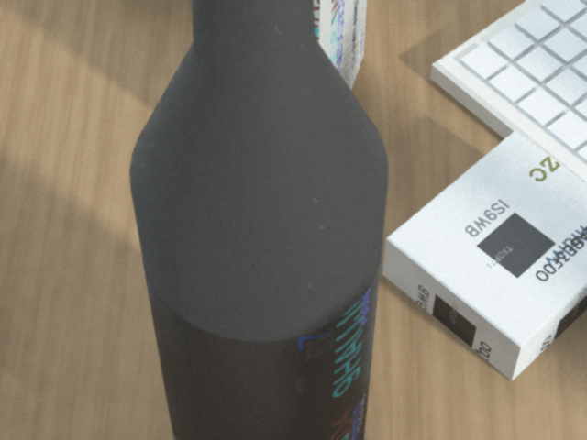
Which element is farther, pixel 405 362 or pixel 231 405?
pixel 405 362

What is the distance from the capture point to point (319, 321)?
39.1 centimetres

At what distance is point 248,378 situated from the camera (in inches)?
16.18

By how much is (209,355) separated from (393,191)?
8.86 inches

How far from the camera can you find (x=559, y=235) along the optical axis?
1.841 feet

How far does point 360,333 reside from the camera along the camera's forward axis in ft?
1.38

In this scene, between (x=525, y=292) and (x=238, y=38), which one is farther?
(x=525, y=292)

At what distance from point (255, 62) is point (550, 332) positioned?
0.27 meters

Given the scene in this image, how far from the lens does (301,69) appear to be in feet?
1.10

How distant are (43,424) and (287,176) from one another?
23.9cm

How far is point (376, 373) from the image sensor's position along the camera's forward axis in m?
0.56

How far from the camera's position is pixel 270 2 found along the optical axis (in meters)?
0.31

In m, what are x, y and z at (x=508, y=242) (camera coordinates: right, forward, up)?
(0.092, 0.559, -0.010)

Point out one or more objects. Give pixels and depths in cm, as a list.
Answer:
- box (499, 254): 55.5 cm

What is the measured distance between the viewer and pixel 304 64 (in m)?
0.34

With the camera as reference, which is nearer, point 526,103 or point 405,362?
point 405,362

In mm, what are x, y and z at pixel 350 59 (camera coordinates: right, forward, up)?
(27, 622, 76)

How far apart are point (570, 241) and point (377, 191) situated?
208 millimetres
